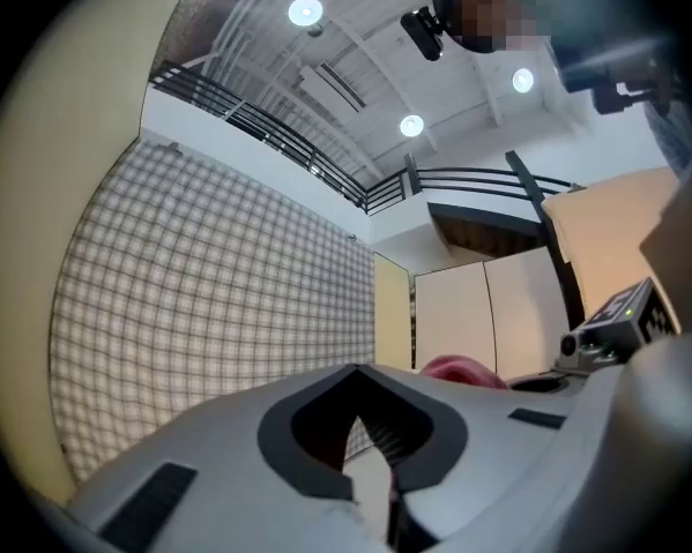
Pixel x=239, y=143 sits 140cm from the camera.
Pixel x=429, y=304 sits 187cm from the camera.
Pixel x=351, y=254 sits 138cm from the camera.
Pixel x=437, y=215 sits 225cm from the camera.
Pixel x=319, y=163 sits 252cm from the camera.
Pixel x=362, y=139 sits 364cm from the camera.
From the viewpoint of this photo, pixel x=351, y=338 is 118cm away.
